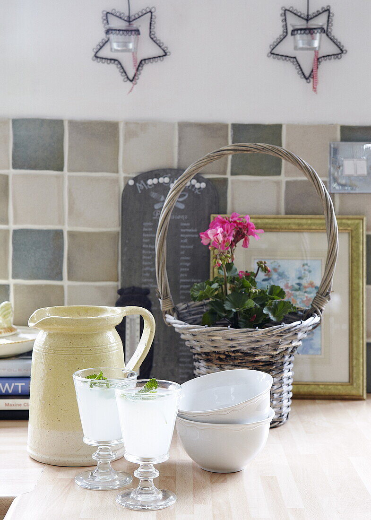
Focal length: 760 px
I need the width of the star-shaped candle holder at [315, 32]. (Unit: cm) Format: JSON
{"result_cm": 11.8}
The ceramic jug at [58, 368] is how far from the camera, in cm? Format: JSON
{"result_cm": 99.0}
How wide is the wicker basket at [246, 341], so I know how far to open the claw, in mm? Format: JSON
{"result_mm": 249}
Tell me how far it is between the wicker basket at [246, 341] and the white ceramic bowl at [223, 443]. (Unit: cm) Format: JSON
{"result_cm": 17.4}
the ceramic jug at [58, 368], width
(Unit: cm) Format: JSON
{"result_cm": 13.8}
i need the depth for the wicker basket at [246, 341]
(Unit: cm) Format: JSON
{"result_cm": 107.9}
